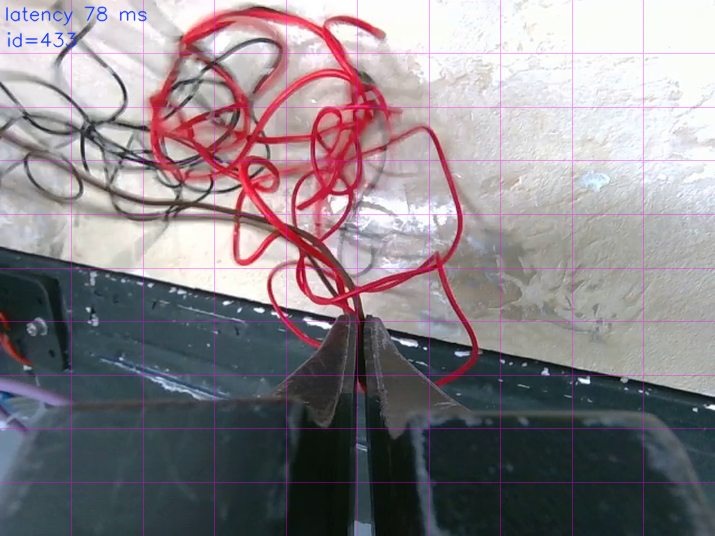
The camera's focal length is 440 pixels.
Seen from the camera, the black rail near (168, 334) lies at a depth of 0.263 meters.
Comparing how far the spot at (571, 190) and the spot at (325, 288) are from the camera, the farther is the spot at (325, 288).
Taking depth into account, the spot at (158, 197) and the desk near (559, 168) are 0.200 meters apart.
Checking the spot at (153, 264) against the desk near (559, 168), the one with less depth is the desk near (559, 168).
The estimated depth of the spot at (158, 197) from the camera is 0.238 meters.
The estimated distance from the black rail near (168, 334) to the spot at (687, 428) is 0.258 meters.
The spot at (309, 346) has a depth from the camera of 0.220 meters.
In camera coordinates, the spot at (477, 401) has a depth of 0.189 meters.
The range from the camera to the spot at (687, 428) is 0.155 meters.
